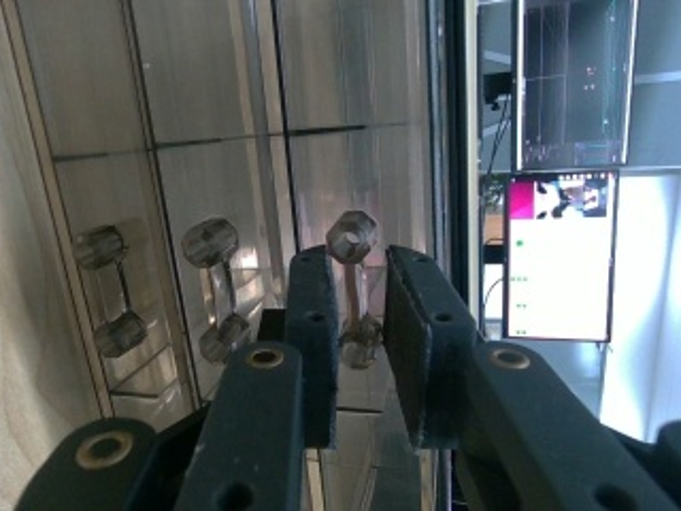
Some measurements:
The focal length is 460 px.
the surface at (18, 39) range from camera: 11 centimeters.
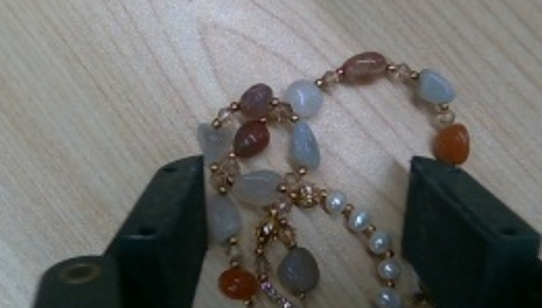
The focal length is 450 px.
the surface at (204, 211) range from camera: 11 centimeters.
